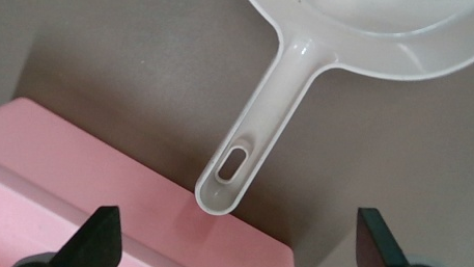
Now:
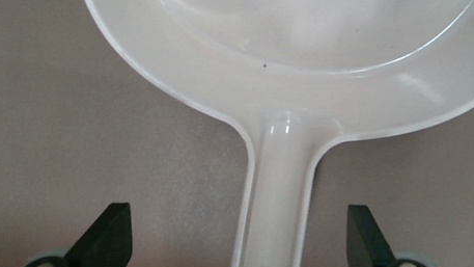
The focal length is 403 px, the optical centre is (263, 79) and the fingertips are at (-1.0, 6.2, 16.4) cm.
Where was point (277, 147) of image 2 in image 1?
[294, 57]
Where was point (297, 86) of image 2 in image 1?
[315, 24]
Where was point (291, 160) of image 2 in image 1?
[301, 68]
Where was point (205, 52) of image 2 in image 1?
out of view
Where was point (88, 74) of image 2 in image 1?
out of view
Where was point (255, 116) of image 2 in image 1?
[289, 32]
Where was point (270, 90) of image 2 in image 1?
[296, 19]
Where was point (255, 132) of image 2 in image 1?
[286, 41]
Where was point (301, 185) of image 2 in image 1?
[300, 86]
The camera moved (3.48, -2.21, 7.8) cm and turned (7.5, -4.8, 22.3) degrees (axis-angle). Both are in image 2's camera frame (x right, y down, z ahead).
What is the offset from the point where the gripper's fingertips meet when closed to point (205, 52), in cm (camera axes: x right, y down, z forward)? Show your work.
Same point in image 1: out of view, so can't triangulate
Depth ~ 22.8 cm
Right of the camera = (x - centre x) * depth / focal length = (205 - 263) * 22.8 / 403 = -3.3 cm
Down from the camera = (y - centre y) * depth / focal length = (52 - 79) * 22.8 / 403 = -1.5 cm
Offset = (right, down, depth) - fingertips = (-3.3, -1.5, 22.8) - (-1.0, 6.2, 16.4) = (-2.3, -7.7, 6.4) cm
Between the fingers? no
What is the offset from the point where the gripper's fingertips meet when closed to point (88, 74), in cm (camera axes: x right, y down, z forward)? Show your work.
Same point in image 1: out of view, so can't triangulate
Depth ~ 24.2 cm
Right of the camera = (x - centre x) * depth / focal length = (88 - 263) * 24.2 / 403 = -10.5 cm
Down from the camera = (y - centre y) * depth / focal length = (74 - 79) * 24.2 / 403 = -0.3 cm
Offset = (right, down, depth) - fingertips = (-10.5, -0.3, 24.2) - (-1.0, 6.2, 16.4) = (-9.5, -6.5, 7.8) cm
Between the fingers? no
